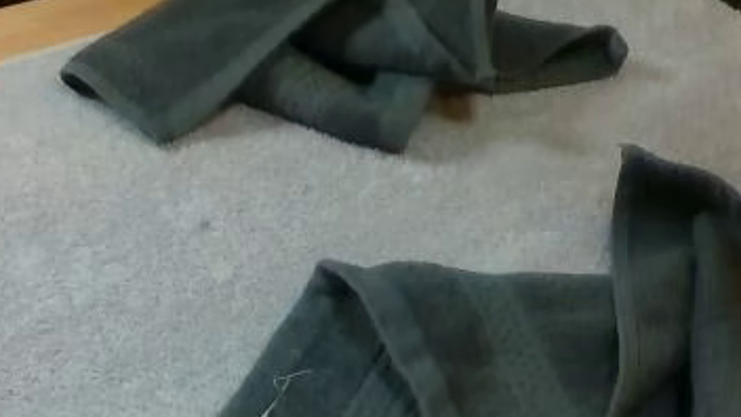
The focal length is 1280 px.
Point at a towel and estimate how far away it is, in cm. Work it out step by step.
Location: (346, 51)
Edge pixels: (62, 76), (622, 40)
Size in the image = √((622 − 62)² + (76 − 40)²) = 561 px
Physical size ≈ 28.5 cm
Distance from the camera = focal length × physical size ÷ size in the image = 1280 × 28.5 ÷ 561 = 65.0 cm
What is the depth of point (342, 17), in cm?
65.2
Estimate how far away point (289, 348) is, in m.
0.52
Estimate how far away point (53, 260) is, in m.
0.54
